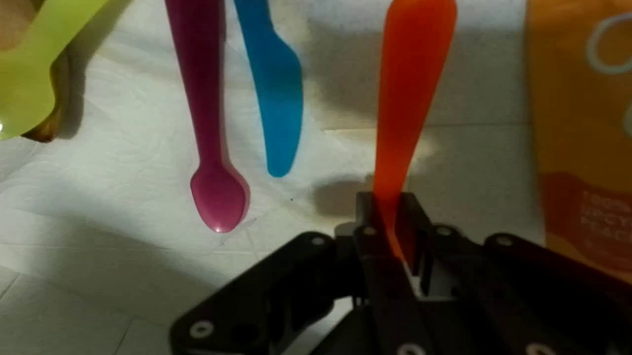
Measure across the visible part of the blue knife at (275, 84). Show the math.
Real span ≈ 2.4 cm
Opposite edges: (254, 89), (302, 79)
Apparent span = √((302 - 254)² + (89 - 79)²) = 49 px
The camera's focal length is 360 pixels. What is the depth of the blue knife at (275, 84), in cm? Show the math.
Distance = focal length × real span / apparent span = 360 × 2.4 / 49 = 17.6 cm
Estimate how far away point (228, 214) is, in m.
0.221
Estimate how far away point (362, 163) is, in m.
0.197
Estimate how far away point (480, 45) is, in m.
0.146
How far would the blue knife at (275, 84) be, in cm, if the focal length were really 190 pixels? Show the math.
Distance = focal length × real span / apparent span = 190 × 2.4 / 49 = 9.3 cm
